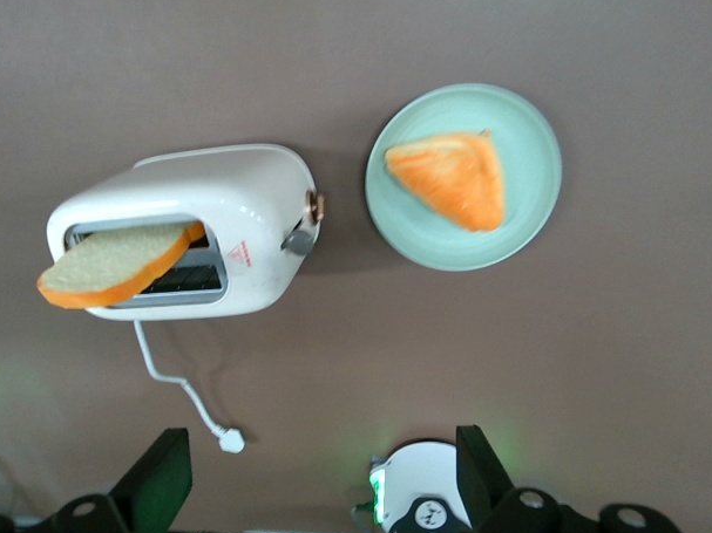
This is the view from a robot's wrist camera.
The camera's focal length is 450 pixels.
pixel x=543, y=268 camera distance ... 53 centimeters
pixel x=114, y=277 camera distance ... 35 centimeters
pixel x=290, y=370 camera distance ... 65 centimeters
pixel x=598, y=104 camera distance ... 45 centimeters
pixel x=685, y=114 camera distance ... 44 centimeters
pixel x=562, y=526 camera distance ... 9 centimeters
